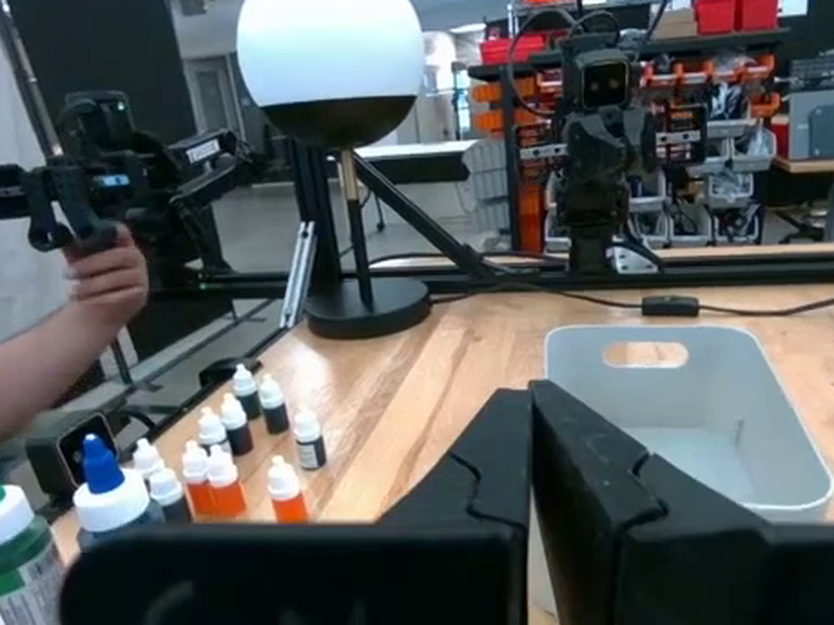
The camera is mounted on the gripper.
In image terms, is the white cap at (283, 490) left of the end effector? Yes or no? yes
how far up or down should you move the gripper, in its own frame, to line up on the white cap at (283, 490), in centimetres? 17.6 centimetres down relative to the gripper axis.
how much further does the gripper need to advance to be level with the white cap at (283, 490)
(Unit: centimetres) 19.7 centimetres.
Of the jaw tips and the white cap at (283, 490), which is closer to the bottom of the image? The white cap at (283, 490) is closer to the bottom edge than the jaw tips.
